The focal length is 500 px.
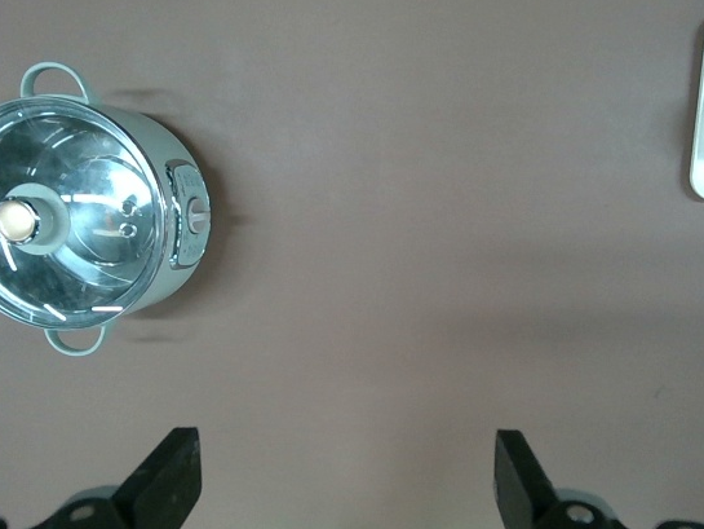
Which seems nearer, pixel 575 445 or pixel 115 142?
pixel 115 142

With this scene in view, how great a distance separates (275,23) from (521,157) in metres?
0.339

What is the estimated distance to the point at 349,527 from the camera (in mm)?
705

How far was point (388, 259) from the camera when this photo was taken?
641mm

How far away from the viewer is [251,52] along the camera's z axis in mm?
617

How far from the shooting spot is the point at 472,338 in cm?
64.6

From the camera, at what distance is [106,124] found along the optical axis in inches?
20.30

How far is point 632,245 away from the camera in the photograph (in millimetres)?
608

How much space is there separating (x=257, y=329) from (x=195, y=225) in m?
0.176

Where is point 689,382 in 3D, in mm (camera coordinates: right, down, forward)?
(442, 154, 627)

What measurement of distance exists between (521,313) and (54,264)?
0.570 m

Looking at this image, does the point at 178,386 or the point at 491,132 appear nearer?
the point at 491,132

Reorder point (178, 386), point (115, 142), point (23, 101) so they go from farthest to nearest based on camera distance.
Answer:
point (178, 386) → point (115, 142) → point (23, 101)

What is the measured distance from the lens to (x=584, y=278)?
620 mm

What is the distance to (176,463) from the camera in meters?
0.138

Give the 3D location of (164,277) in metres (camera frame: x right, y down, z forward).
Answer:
(-0.206, 0.014, 0.562)

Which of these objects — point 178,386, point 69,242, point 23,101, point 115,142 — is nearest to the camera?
point 23,101

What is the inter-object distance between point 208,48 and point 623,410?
704 millimetres

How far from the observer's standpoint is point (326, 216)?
0.639m

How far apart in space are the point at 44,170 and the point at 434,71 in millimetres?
462

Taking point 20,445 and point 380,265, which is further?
point 20,445

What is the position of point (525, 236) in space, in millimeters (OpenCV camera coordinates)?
(218, -36, 619)

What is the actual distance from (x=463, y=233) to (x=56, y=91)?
0.541m
